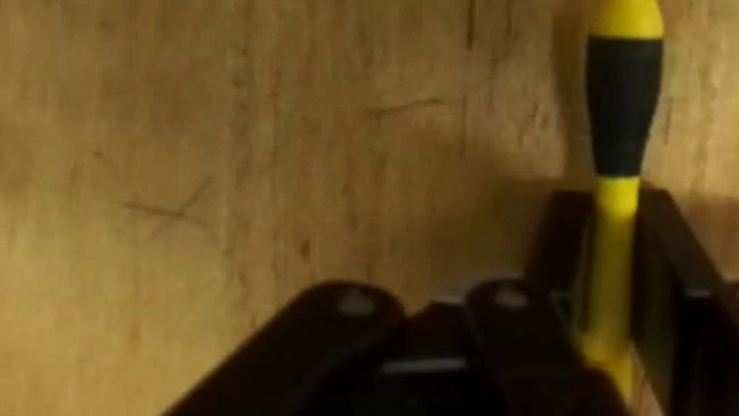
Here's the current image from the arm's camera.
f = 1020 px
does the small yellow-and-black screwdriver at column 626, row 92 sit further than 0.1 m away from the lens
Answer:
Yes.
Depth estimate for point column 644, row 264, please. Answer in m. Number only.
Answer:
0.159
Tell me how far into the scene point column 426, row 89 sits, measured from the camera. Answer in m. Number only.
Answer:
0.166
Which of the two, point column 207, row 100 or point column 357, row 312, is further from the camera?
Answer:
point column 207, row 100
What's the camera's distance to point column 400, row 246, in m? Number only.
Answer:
0.173
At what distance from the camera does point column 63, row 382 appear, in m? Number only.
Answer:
0.178
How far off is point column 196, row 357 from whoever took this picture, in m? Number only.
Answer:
0.177
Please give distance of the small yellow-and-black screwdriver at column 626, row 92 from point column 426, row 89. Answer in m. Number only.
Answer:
0.033
